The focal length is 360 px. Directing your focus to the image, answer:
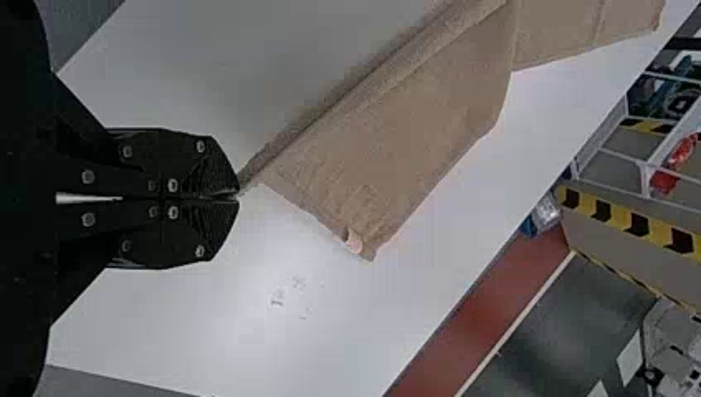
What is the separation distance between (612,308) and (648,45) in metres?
4.452

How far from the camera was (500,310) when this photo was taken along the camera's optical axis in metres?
2.611

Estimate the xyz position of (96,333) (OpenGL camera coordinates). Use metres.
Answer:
(-0.233, -0.123, -0.319)

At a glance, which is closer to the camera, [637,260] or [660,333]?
[637,260]

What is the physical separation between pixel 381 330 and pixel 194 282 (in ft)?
0.971

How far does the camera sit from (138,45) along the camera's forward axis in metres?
0.257

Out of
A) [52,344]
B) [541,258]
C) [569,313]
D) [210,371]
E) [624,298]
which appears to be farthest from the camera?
[624,298]

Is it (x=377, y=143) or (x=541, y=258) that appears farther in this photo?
(x=541, y=258)

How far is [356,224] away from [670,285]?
8.716 feet

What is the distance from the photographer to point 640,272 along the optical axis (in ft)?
7.587

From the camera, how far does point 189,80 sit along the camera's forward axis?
0.926ft

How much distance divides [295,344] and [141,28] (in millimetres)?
377

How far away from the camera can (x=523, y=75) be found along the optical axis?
49.1 centimetres

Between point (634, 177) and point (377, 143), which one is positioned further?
point (634, 177)

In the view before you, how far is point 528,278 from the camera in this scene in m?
2.668

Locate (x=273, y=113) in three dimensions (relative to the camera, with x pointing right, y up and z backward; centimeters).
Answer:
(-7.5, 7.7, -32.9)

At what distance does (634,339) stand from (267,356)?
659.6 centimetres

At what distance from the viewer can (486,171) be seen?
529 mm

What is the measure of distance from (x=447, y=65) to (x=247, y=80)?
224 mm

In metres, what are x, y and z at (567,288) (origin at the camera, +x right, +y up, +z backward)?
(1.870, -0.809, -3.142)

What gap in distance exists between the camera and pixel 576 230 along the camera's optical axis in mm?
2478

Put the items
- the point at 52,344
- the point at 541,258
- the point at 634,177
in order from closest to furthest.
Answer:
the point at 52,344 < the point at 634,177 < the point at 541,258

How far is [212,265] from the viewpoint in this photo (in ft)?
1.163
